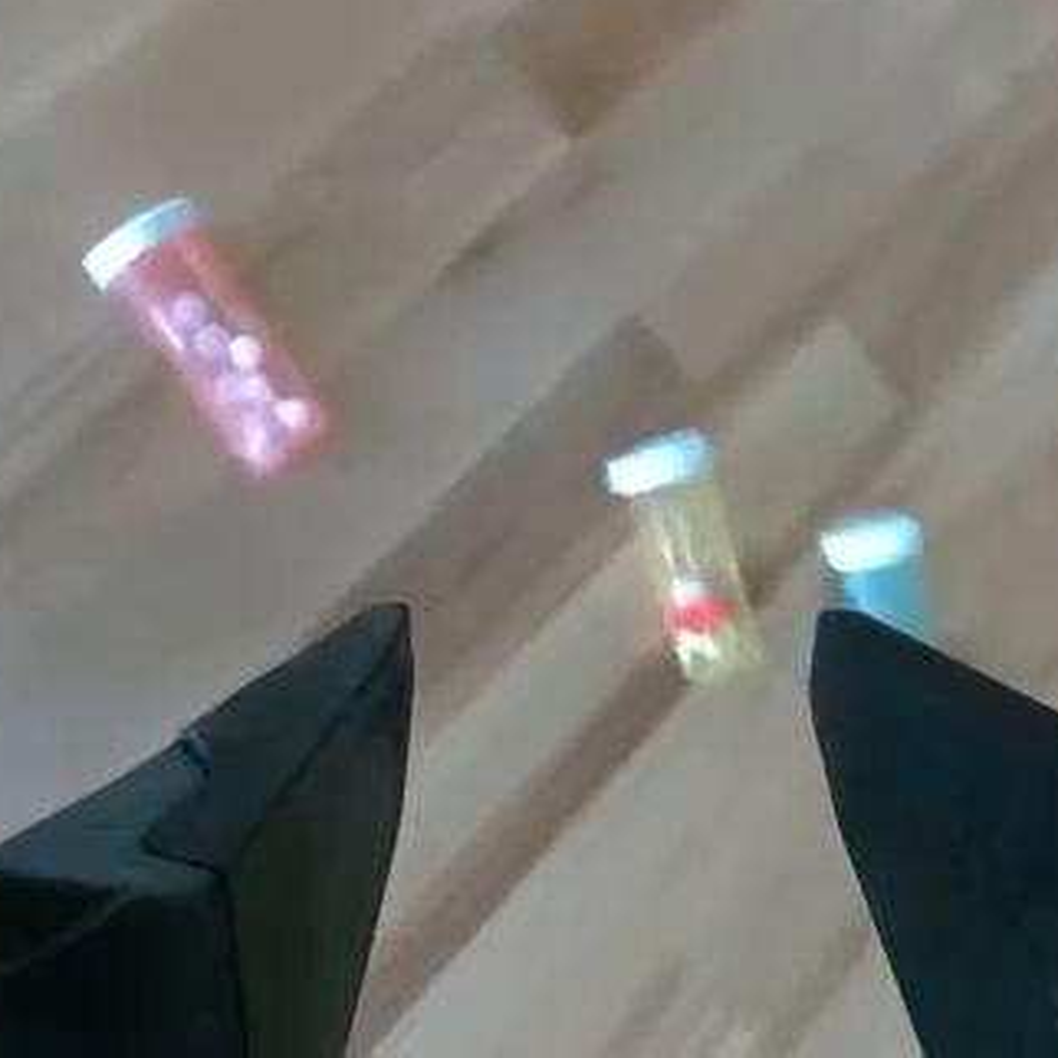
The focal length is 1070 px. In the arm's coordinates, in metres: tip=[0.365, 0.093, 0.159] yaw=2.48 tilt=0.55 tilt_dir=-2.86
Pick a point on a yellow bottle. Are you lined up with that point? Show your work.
Yellow bottle: at (665, 468)
Where the gripper would land: (351, 606)
Error right in the image ≈ 0.083 m
Error up in the image ≈ 0.037 m
Image right, in the arm's axes = (cos(yaw), sin(yaw)) = (cos(2.48), sin(2.48)) = (-0.789, 0.614)
Image up, in the arm's axes = (-sin(yaw), cos(yaw)) = (-0.614, -0.789)
Move = error right × image right + error up × image up = 0.083 × (-0.789, 0.614) + 0.037 × (-0.614, -0.789) = (-0.088, 0.022) m
Goal = tip + move = (0.365, 0.093) + (-0.088, 0.022) = (0.277, 0.115) m
Length of the move = √((-0.088)² + 0.022²) = 0.091 m
Lined up (within 0.02 m)? 0.091 ≥ 0.02, so no
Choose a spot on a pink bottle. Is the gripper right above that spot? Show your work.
Pink bottle: at (152, 264)
Where the gripper would land: (351, 606)
Error right in the image ≈ -0.050 m
Error up in the image ≈ 0.083 m
Image right, in the arm's axes = (cos(yaw), sin(yaw)) = (cos(2.48), sin(2.48)) = (-0.789, 0.614)
Image up, in the arm's axes = (-sin(yaw), cos(yaw)) = (-0.614, -0.789)
Move = error right × image right + error up × image up = -0.050 × (-0.789, 0.614) + 0.083 × (-0.614, -0.789) = (-0.012, -0.096) m
Goal = tip + move = (0.365, 0.093) + (-0.012, -0.096) = (0.353, -0.003) m
Length of the move = √((-0.012)² + (-0.096)²) = 0.097 m
Lined up (within 0.02 m)? 0.097 ≥ 0.02, so no
